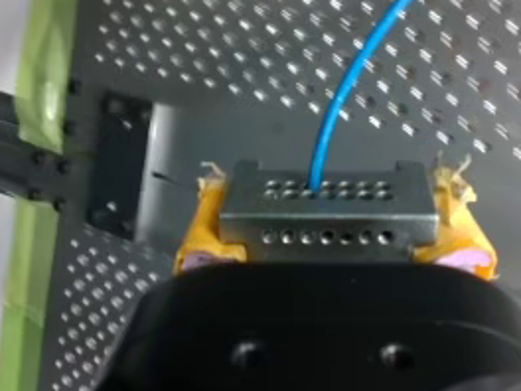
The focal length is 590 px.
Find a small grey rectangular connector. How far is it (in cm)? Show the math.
Position in the image: (364, 220)
Opposite edges: (222, 212), (437, 212)
Apparent span = 437 − 222 = 215 px
True span ≈ 4.3 cm
Depth = focal length × true span / apparent span = 590 × 4.3 / 215 = 11.8 cm
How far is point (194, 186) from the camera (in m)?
0.392
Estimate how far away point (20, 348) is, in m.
0.488
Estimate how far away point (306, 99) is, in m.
0.347
